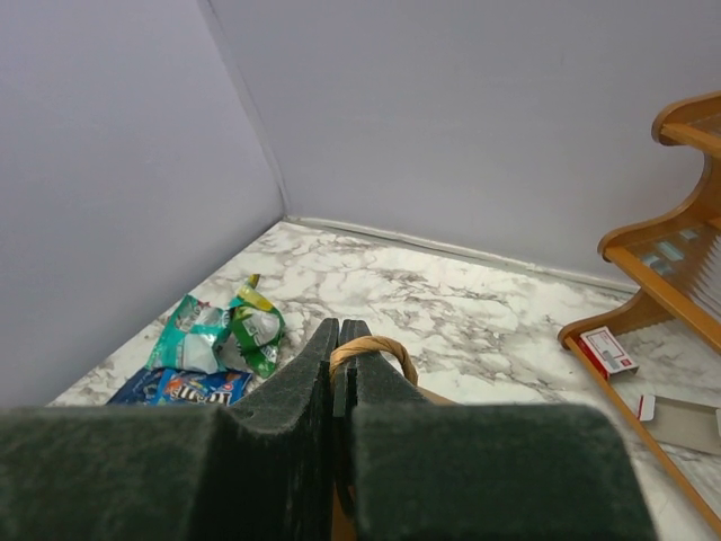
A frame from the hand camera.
Depth estimate for the surface at (131, 68), please.
Its depth is about 743 millimeters.
Could you check which is nearer to the camera, the surface at (674, 520) or the surface at (569, 70)?
The surface at (674, 520), it seems.
Is the surface at (208, 143) more than 400 millimeters from where the picture was taken? (yes/no)
Yes
I want to know how far the surface at (250, 104) is from the camera.
That's 924 millimeters.
